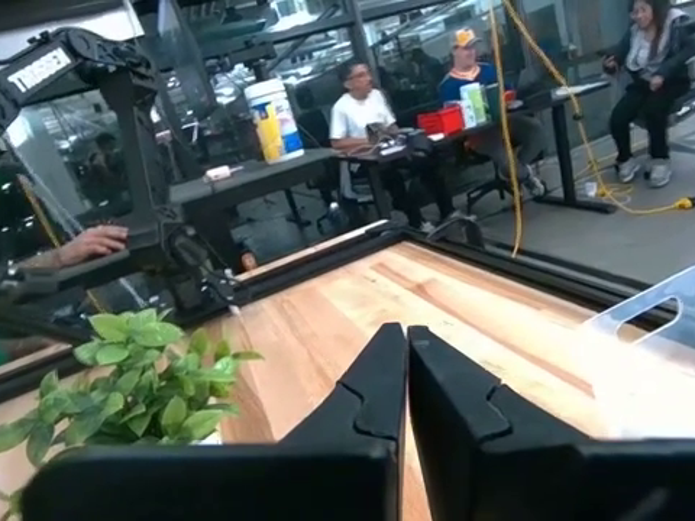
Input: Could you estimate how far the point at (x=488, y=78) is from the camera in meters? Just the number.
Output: 2.85
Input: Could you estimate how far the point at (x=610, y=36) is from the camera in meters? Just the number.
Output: 3.26
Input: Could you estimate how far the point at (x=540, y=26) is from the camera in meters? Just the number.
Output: 3.39
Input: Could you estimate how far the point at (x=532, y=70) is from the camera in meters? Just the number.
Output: 2.95
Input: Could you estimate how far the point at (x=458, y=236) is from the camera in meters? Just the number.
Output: 0.71
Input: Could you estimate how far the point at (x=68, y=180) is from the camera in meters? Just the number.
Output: 3.30
